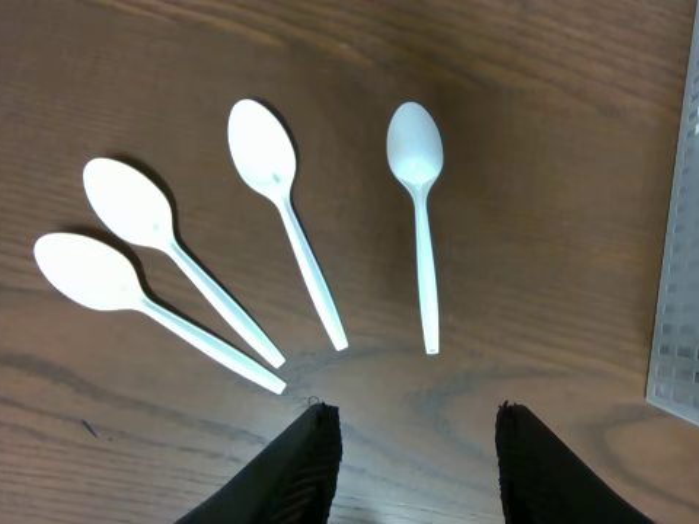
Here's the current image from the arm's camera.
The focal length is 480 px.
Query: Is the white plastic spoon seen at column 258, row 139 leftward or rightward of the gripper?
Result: left
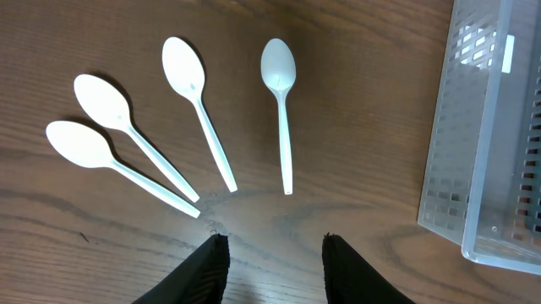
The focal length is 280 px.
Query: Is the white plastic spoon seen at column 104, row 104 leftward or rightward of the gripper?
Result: left
